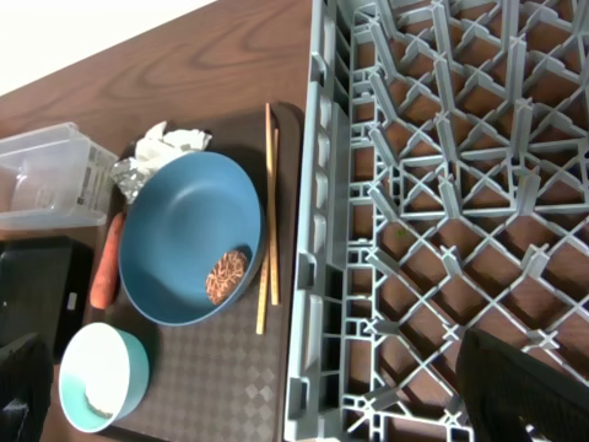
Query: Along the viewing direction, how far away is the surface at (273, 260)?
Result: 0.435 m
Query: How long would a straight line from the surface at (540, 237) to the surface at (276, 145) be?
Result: 0.278 m
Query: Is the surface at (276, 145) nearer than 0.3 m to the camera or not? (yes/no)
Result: No
